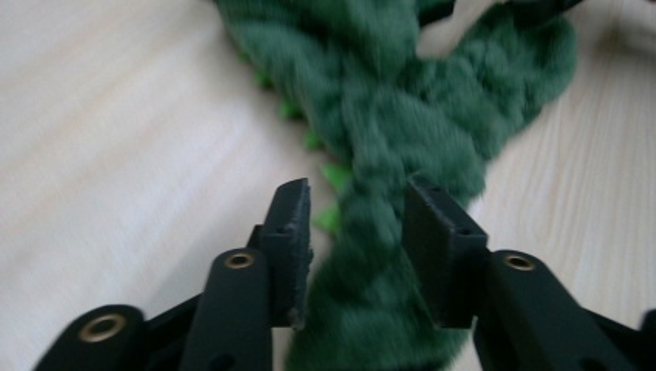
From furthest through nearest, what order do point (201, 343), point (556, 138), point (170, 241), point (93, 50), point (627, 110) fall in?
point (627, 110) → point (556, 138) → point (93, 50) → point (170, 241) → point (201, 343)

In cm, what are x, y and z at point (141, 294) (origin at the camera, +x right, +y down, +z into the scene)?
(-6.9, 4.0, 12.3)

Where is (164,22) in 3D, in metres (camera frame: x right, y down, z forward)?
(-0.085, -0.085, 0.174)

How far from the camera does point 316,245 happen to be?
135 millimetres

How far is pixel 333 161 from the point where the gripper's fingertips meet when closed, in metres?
0.052

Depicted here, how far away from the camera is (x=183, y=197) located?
14.0cm

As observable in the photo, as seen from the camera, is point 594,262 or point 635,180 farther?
point 635,180

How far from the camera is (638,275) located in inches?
6.91

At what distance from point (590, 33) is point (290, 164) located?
266 mm

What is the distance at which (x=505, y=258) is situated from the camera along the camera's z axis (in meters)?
0.069

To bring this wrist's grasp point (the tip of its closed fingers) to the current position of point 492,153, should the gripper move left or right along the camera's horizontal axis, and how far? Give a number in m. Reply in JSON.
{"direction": "right", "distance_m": 0.077}

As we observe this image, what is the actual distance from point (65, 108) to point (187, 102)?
0.163ft

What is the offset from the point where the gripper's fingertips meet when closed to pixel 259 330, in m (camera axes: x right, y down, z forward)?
(-0.020, 0.015, -0.062)

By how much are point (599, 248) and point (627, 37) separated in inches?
7.86

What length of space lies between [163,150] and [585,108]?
10.07 inches

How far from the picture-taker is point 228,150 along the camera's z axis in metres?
0.153

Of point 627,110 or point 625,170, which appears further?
point 627,110

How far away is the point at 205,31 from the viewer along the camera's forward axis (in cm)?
17.7

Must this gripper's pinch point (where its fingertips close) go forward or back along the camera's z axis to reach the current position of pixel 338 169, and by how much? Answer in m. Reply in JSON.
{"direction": "forward", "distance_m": 0.046}

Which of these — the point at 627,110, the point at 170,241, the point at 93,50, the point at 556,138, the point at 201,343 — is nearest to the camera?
the point at 201,343

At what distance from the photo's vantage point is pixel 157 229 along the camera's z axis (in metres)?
0.133

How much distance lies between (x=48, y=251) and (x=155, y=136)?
0.058 meters

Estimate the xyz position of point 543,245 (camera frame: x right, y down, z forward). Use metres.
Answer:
(0.110, 0.030, 0.170)

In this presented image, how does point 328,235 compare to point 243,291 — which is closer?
point 243,291

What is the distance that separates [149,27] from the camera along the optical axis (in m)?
0.171

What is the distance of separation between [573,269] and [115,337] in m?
0.196

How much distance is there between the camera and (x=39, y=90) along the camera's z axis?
0.145 meters
